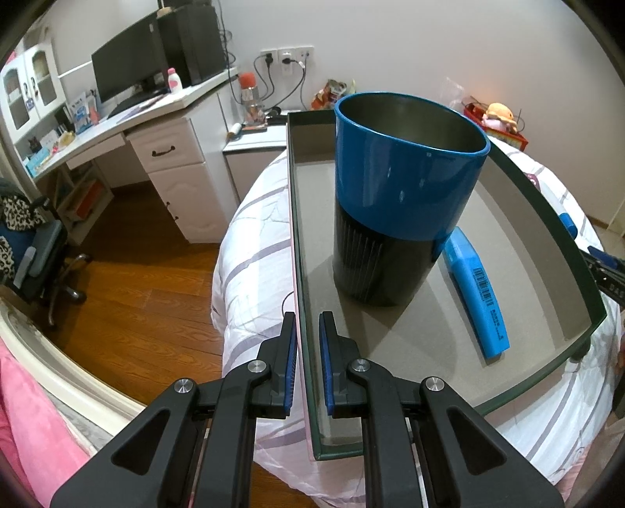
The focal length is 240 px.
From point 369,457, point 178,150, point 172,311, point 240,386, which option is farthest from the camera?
point 172,311

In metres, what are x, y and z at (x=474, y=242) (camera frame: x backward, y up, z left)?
(-0.177, 0.012, -0.153)

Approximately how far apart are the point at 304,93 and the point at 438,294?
1.14 meters

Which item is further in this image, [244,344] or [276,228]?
[276,228]

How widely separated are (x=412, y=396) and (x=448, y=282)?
0.387 ft

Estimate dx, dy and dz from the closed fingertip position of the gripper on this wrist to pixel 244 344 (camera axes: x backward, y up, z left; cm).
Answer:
(-1.4, -2.2, 3.8)

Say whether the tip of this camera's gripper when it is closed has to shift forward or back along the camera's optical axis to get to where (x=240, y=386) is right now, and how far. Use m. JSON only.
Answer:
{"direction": "back", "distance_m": 0.063}

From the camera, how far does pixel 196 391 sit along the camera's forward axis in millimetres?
64

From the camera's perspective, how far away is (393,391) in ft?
0.21

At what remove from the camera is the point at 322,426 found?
0.11 metres

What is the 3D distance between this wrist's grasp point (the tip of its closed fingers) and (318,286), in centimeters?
3.9

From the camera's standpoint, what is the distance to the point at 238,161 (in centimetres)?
90.1

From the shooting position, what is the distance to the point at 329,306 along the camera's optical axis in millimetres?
155

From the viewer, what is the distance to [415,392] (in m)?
0.07

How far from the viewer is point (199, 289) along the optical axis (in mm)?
967

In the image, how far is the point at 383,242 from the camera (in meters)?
0.10

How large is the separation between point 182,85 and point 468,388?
1.07 m

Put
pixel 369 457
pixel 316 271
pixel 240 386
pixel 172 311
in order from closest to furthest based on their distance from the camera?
pixel 369 457 < pixel 240 386 < pixel 316 271 < pixel 172 311

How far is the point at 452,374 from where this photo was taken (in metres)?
0.12

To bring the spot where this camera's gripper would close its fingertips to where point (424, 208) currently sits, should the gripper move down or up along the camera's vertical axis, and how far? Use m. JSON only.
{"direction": "up", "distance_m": 0.052}

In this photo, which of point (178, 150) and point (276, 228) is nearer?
point (276, 228)

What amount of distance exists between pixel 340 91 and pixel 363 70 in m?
0.16

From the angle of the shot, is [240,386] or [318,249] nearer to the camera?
[240,386]

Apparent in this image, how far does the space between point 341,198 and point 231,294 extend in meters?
0.11

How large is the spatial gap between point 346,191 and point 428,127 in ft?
0.20

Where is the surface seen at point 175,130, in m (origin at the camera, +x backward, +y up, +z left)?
(-0.637, 0.416, 0.426)

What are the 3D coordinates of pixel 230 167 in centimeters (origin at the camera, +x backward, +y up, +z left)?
(-92.5, 36.9, 31.0)
